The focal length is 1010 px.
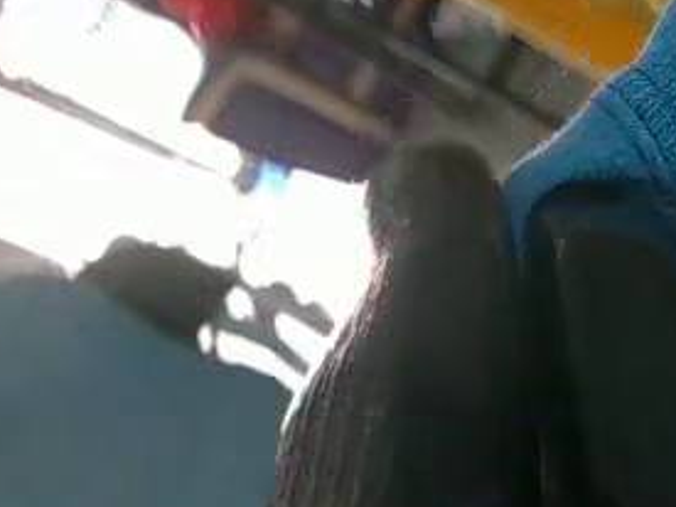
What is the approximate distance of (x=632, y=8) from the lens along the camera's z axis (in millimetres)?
770

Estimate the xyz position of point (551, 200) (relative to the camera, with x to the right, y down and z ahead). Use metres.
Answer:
(0.019, -0.005, 0.086)

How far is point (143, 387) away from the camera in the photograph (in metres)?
1.066

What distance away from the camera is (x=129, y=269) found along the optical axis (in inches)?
43.48

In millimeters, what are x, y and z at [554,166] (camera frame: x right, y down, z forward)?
(20, -8, 90)

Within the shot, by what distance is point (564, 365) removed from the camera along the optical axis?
69 mm

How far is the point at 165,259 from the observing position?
109.8cm

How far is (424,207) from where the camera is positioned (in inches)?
3.22

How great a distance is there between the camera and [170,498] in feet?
3.525

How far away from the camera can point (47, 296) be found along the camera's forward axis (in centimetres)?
108.3

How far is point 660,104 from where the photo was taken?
0.088m

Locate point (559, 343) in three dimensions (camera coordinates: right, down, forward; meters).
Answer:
(0.016, 0.006, 0.071)
